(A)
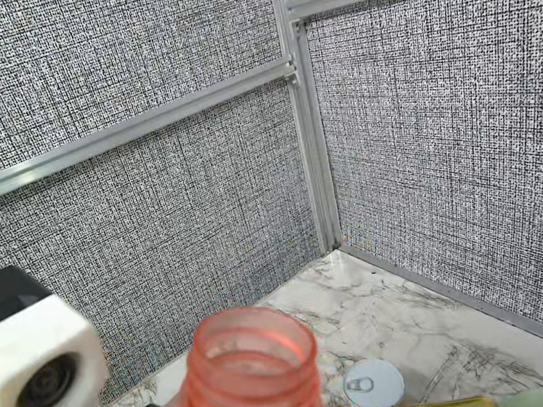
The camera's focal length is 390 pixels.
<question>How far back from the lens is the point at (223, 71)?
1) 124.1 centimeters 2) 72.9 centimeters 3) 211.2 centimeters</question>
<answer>2) 72.9 centimeters</answer>
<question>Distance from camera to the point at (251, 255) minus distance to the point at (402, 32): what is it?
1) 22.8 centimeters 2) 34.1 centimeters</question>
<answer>1) 22.8 centimeters</answer>
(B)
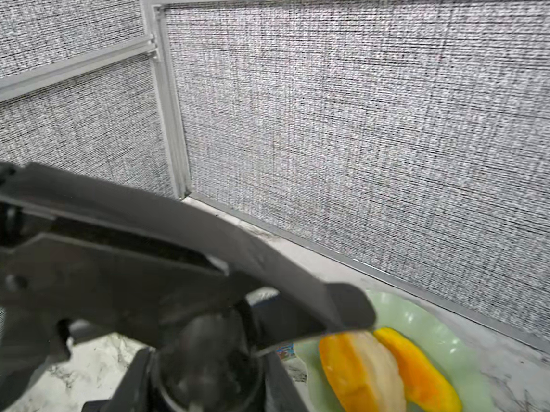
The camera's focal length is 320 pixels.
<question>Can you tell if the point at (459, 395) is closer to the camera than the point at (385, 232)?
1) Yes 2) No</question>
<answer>1) Yes</answer>
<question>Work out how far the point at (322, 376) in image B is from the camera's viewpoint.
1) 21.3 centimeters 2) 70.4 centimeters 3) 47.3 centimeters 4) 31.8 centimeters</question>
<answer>3) 47.3 centimeters</answer>
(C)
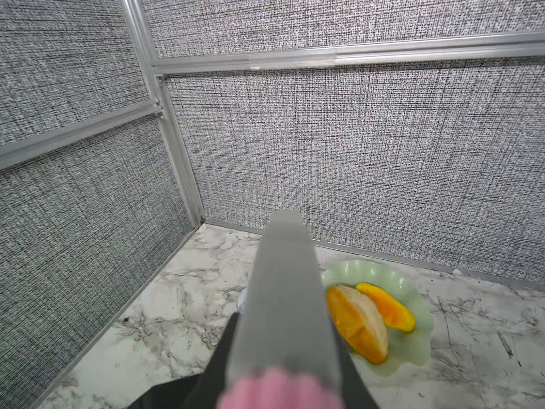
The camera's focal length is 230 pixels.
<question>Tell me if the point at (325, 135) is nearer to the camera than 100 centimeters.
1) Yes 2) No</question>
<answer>1) Yes</answer>
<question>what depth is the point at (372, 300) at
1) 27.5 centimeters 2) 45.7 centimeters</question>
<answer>2) 45.7 centimeters</answer>
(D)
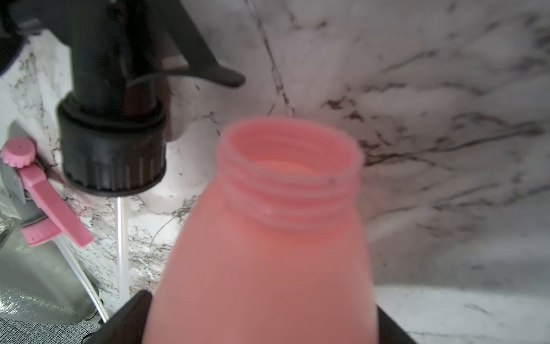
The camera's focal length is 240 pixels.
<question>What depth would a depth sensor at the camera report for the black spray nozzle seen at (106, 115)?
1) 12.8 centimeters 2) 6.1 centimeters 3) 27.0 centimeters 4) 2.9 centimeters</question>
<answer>2) 6.1 centimeters</answer>
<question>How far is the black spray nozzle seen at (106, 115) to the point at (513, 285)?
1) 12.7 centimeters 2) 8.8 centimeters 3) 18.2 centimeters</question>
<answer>1) 12.7 centimeters</answer>
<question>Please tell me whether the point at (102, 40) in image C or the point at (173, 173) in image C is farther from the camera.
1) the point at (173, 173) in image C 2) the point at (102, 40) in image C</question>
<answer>1) the point at (173, 173) in image C</answer>
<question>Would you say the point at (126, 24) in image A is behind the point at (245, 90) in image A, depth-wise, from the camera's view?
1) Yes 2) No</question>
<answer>2) No</answer>
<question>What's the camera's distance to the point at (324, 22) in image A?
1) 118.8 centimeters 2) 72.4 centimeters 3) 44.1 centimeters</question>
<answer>2) 72.4 centimeters</answer>
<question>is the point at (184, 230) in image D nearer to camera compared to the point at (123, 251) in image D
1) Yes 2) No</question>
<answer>1) Yes</answer>
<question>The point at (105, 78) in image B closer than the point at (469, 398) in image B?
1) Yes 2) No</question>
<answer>2) No</answer>
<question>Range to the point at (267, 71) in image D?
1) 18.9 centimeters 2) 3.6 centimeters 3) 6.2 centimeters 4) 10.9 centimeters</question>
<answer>3) 6.2 centimeters</answer>
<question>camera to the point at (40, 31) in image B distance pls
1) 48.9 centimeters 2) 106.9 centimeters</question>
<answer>1) 48.9 centimeters</answer>
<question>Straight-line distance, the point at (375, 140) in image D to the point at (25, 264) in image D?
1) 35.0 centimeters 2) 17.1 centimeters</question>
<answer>1) 35.0 centimeters</answer>
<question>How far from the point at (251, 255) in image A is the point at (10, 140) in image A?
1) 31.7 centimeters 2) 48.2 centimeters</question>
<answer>2) 48.2 centimeters</answer>
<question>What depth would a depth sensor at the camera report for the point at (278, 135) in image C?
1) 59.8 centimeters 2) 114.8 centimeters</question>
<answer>1) 59.8 centimeters</answer>
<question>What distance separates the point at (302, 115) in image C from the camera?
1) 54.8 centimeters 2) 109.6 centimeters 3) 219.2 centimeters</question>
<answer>1) 54.8 centimeters</answer>
